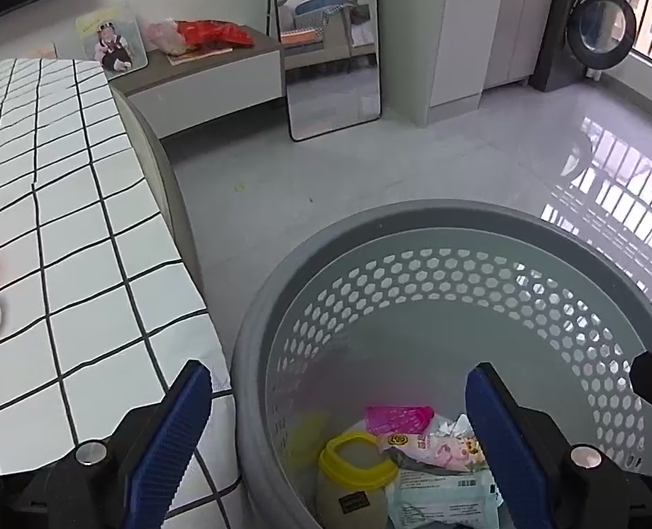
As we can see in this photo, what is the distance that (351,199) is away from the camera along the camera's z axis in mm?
1363

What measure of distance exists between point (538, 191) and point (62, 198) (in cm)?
153.0

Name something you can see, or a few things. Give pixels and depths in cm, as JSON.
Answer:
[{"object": "grey perforated laundry basket", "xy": [588, 264], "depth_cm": 26.1}, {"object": "checked tablecloth", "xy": [56, 207], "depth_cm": 24.2}]

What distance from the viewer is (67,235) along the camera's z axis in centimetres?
22.6

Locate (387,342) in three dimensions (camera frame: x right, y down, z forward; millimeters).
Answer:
(51, 66, 362)

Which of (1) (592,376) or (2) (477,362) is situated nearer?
(1) (592,376)

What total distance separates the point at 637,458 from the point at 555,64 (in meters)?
2.302

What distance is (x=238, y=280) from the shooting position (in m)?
1.131

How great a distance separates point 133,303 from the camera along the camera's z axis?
0.194m

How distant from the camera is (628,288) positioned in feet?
0.771

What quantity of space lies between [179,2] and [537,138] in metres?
1.527

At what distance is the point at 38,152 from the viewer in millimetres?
289

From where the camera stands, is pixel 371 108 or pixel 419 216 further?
pixel 371 108

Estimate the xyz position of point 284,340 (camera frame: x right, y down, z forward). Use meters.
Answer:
(-0.024, 0.044, 0.249)

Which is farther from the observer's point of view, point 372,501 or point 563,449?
point 372,501

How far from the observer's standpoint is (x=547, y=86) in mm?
1965

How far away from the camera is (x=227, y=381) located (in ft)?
0.588

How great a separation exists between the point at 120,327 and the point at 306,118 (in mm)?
1491
